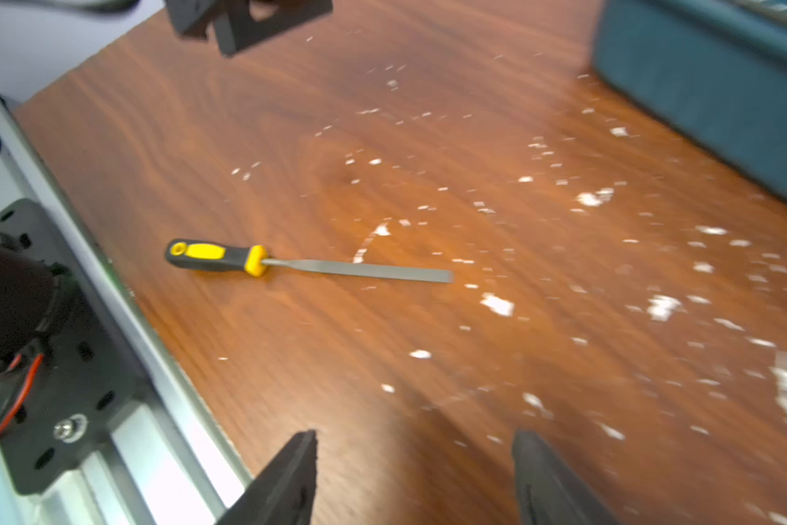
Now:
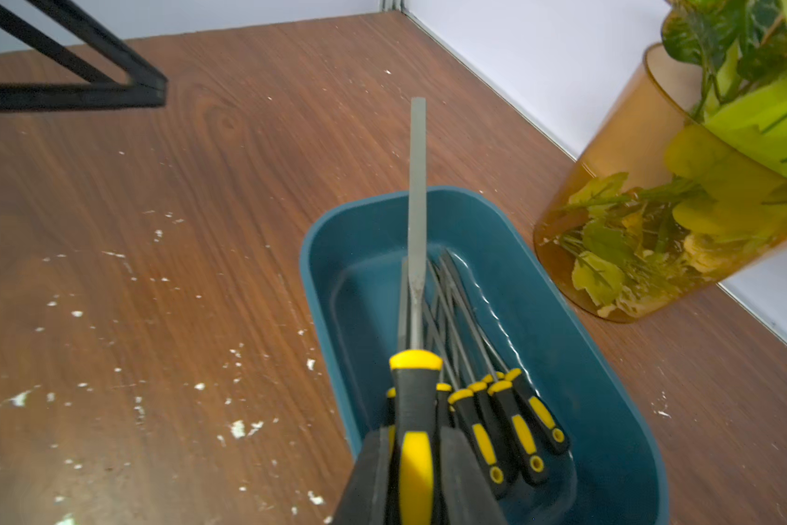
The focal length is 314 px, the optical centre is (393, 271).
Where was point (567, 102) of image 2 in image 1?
out of view
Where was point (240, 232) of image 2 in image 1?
[461, 58]
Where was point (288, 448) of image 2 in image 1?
[651, 198]
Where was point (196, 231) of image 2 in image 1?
[420, 71]
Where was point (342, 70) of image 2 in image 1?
out of view
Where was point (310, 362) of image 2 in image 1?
[617, 130]
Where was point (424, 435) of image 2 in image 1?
moved
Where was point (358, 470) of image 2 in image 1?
on the gripper
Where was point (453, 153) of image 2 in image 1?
out of view
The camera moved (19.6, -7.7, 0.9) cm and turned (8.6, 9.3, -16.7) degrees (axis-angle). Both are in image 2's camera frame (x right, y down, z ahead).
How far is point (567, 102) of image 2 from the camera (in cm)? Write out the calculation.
In image 1: out of view, so can't triangulate
Estimated depth ≈ 41.9 cm
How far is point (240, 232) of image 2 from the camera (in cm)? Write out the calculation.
In image 1: (461, 58)
Lens distortion: small, but non-square pixels can throw off triangulation
Estimated depth ≈ 29.2 cm
